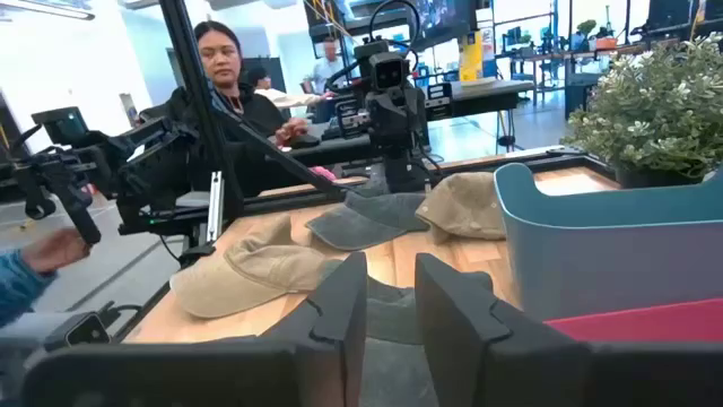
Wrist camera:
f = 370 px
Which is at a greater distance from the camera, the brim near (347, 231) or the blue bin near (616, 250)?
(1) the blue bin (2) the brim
2
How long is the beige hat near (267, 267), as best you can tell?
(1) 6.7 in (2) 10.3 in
1
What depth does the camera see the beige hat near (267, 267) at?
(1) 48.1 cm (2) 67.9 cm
1
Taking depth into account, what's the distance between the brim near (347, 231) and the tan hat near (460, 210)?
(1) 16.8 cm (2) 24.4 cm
1
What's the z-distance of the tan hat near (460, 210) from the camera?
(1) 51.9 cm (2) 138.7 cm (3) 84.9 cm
1
